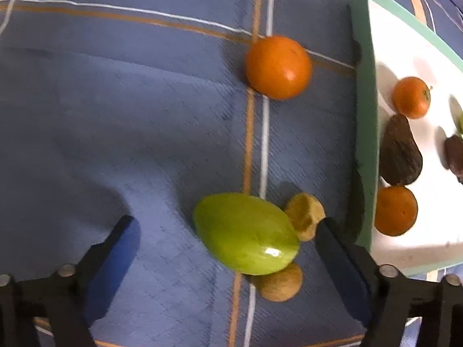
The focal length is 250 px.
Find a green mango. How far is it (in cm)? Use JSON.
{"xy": [247, 239], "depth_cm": 10.0}
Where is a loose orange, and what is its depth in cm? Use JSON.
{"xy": [278, 67], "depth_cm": 12.1}
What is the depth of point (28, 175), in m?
0.11
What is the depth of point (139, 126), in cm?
12.7
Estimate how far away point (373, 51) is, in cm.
14.0
